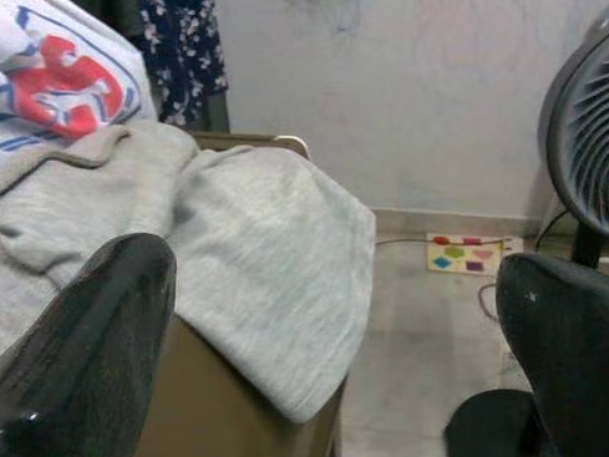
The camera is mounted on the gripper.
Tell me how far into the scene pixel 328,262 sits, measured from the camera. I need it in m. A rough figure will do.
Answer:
0.33m
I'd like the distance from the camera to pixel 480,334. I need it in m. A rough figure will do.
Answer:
1.23m
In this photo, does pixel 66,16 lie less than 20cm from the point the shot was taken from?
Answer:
no
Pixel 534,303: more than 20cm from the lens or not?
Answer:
no
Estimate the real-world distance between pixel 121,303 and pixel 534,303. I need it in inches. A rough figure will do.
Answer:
3in
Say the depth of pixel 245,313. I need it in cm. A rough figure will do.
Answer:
27cm
